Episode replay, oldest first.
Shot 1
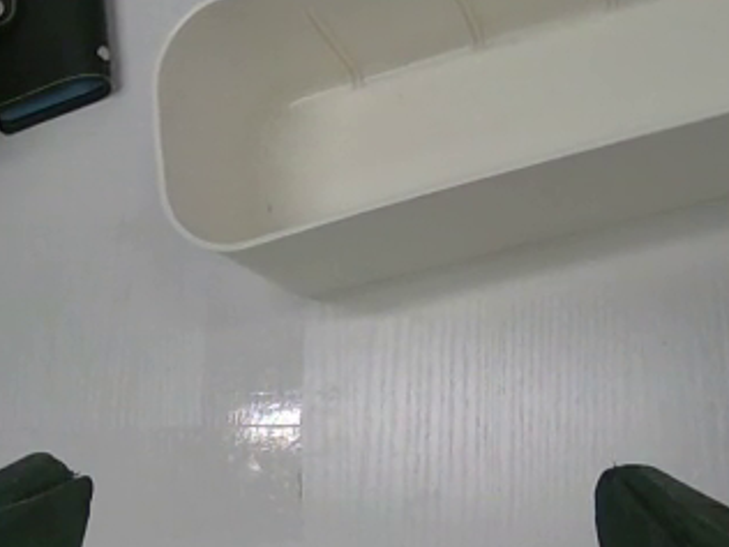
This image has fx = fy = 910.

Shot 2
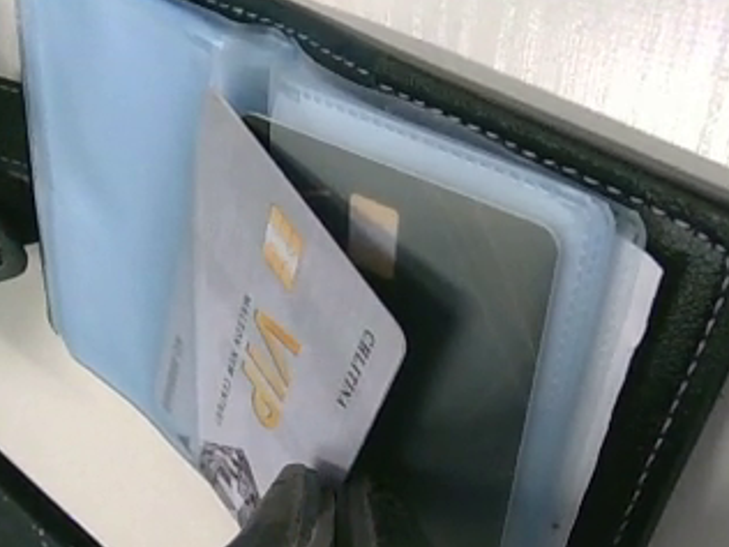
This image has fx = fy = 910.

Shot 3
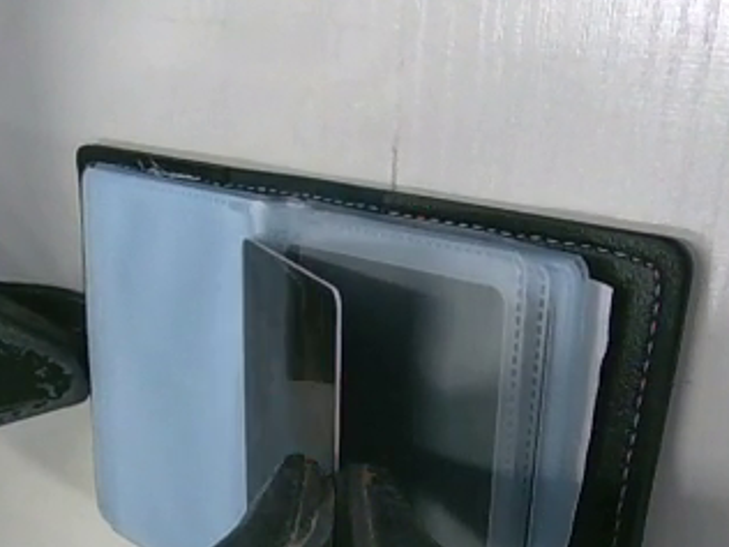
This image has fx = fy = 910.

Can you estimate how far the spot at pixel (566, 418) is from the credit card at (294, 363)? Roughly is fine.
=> Estimated: 6 centimeters.
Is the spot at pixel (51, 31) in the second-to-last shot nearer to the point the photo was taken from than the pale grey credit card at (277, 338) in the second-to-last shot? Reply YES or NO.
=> NO.
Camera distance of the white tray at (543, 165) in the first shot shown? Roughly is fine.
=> Somewhere near 29 centimeters.
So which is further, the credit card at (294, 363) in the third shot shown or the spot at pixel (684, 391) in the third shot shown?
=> The credit card at (294, 363) in the third shot shown is farther.
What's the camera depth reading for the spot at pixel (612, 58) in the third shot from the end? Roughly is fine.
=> Depth: 37 centimeters.
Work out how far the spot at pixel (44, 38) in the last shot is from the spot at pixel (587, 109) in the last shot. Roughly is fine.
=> That's roughly 16 centimeters.
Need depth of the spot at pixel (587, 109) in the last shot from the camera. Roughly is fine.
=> That's 15 centimeters.
